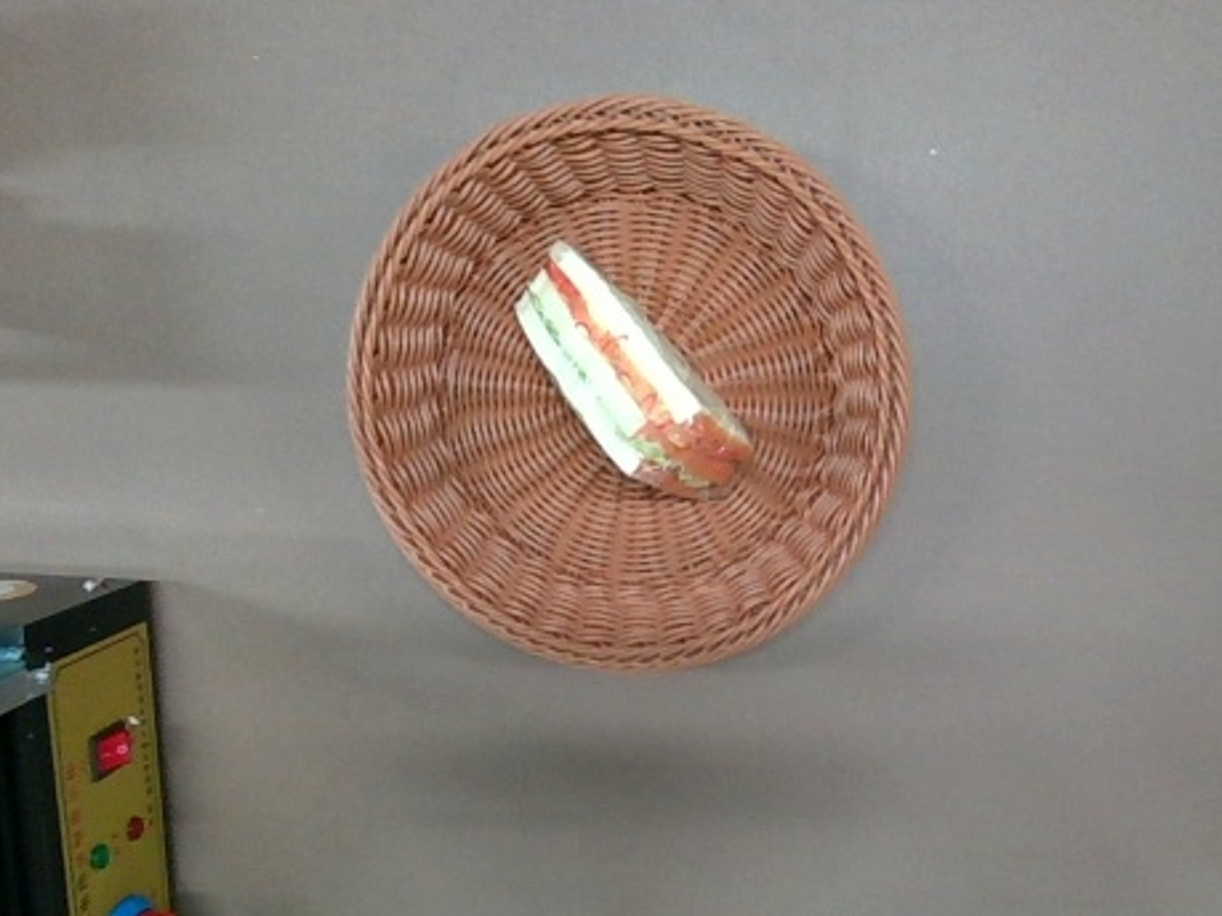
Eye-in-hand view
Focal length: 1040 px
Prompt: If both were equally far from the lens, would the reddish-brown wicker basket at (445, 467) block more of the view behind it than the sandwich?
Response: yes

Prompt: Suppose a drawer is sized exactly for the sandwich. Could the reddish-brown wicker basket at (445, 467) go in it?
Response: no

